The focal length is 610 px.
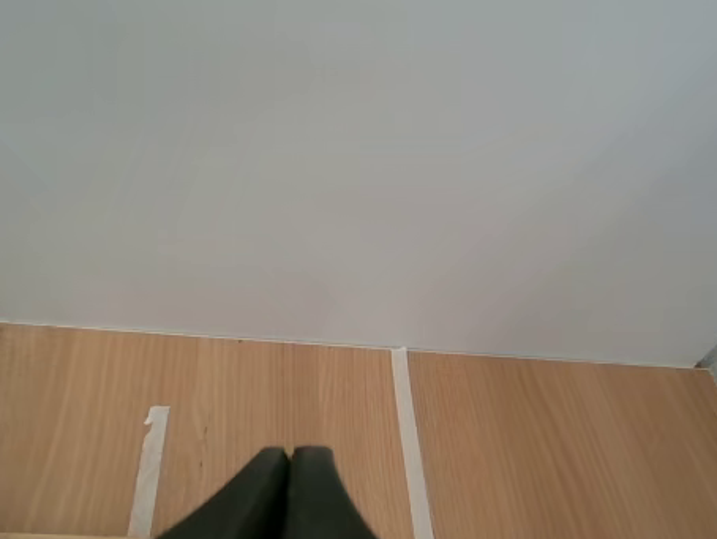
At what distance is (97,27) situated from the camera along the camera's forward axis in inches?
10.93

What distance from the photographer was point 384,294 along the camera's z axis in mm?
419

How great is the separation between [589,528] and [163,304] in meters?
0.32

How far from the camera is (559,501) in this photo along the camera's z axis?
1.293 feet

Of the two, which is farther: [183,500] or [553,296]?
[553,296]

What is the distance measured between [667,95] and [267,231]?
23.2 cm

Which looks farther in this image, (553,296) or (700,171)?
(553,296)

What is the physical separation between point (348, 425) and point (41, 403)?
193mm

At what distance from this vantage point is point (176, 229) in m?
0.37

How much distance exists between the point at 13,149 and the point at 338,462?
257mm

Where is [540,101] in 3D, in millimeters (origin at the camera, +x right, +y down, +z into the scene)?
(94, -86, 321)

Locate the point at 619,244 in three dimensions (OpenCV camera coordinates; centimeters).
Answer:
(17.1, -1.6, 39.9)

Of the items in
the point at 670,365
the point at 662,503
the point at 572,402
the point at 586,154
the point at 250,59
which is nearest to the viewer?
the point at 250,59

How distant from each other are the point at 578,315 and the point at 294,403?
21.7cm

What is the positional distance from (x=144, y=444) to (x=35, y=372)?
89mm

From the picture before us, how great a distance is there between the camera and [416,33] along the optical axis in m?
0.29

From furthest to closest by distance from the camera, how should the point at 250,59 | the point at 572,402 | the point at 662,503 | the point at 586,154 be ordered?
the point at 572,402 > the point at 662,503 > the point at 586,154 > the point at 250,59

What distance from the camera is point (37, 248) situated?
0.37 meters

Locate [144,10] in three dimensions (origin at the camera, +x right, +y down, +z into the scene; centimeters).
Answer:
(-9.4, -11.3, 27.4)

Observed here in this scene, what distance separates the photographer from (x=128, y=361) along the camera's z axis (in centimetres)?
40.9

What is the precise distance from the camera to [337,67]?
0.983ft

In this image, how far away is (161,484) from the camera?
35.3 cm

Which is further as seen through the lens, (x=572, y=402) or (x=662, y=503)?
(x=572, y=402)
